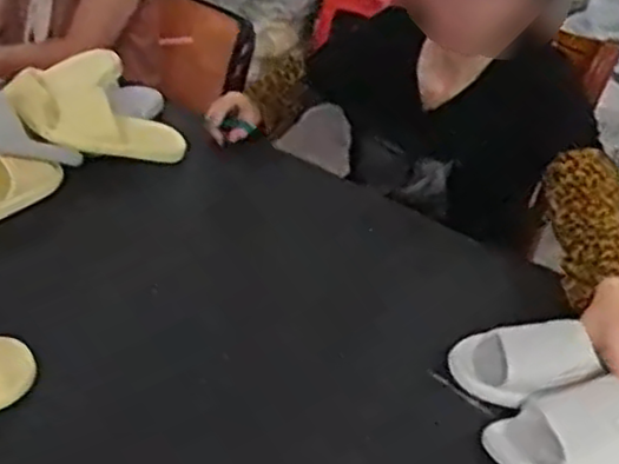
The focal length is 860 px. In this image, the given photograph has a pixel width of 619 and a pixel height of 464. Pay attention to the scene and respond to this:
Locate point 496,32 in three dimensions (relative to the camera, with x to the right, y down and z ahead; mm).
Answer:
(287, -308, 1379)

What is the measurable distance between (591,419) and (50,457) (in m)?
0.51

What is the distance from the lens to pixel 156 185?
51.60 inches

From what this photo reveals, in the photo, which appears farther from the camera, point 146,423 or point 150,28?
point 150,28

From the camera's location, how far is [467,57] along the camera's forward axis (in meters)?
1.41

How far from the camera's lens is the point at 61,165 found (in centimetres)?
119.3

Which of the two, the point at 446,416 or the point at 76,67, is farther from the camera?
the point at 76,67

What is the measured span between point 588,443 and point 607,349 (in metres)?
0.12

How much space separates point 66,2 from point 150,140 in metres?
0.88

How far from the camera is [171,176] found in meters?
1.32

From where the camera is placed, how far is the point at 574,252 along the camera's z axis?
1.07 metres

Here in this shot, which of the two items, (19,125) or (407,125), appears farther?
(407,125)

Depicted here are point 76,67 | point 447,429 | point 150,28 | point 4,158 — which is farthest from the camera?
point 150,28

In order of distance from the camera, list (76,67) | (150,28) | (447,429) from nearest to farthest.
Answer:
1. (447,429)
2. (76,67)
3. (150,28)

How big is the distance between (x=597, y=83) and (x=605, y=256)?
0.78 metres

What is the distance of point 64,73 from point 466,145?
0.65 metres

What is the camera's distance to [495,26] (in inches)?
54.02

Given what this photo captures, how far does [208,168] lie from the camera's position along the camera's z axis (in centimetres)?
136.8

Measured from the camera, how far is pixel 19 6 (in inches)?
79.57

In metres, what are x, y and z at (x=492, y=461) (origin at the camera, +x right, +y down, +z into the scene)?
(0.168, 0.213, 0.817)

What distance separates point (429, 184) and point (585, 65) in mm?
456

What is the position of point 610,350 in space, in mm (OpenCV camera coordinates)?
(296, 118, 889)

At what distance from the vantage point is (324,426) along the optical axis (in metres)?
0.85
